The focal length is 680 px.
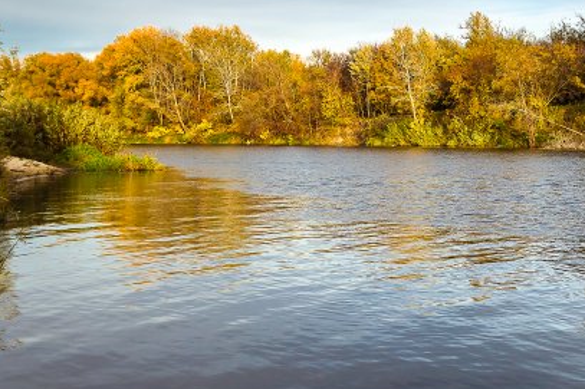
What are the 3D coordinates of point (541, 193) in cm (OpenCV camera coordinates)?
(1207, 1, 3179)

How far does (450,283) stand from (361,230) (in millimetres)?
8249

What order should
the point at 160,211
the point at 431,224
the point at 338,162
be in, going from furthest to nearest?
the point at 338,162, the point at 160,211, the point at 431,224

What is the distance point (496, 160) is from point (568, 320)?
150 ft

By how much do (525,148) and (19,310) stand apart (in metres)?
64.0

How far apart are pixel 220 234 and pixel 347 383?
14.3 metres

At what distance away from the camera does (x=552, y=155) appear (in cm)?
5872

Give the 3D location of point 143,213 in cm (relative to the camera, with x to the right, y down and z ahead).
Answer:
(-600, 68, 3028)

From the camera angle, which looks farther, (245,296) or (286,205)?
(286,205)

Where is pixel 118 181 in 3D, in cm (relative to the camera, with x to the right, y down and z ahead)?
(-1080, -99, 4676)

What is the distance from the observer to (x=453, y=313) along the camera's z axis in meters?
13.3

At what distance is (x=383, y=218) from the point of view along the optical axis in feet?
86.7

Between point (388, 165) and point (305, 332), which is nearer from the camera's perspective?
point (305, 332)

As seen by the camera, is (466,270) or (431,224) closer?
(466,270)

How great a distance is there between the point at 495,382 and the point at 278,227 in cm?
1591

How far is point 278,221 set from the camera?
2671cm

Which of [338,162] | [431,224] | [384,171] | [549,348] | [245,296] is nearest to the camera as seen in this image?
[549,348]

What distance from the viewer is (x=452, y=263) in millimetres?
17881

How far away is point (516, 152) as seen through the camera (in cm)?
6519

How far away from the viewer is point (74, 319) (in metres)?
14.6

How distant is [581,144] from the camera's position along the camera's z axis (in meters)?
66.7

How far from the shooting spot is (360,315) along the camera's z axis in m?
13.6

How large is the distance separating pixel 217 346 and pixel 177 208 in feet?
64.5
